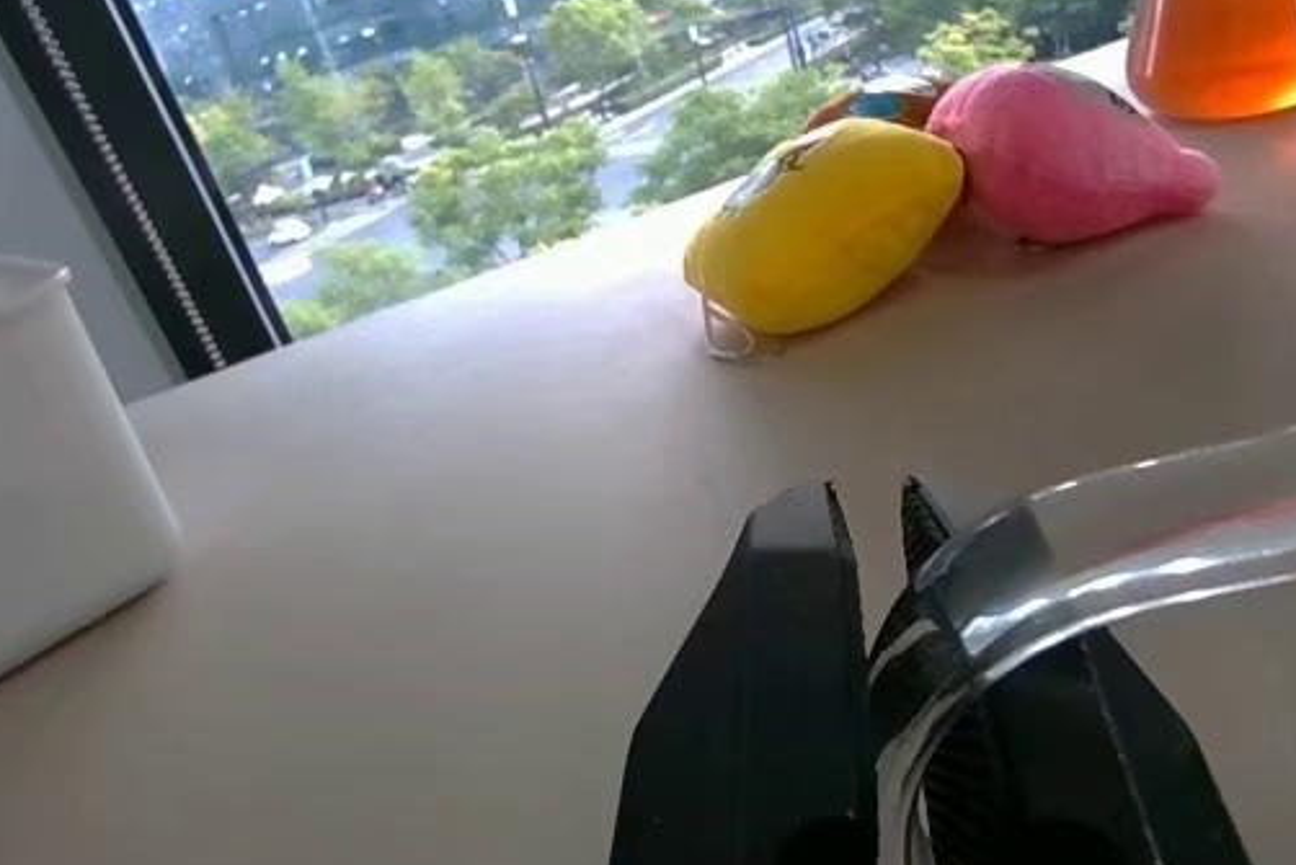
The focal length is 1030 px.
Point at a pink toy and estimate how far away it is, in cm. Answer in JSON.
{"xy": [1064, 153], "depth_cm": 33.9}
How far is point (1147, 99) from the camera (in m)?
0.45
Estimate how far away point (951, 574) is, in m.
0.08
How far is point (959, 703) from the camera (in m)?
0.07
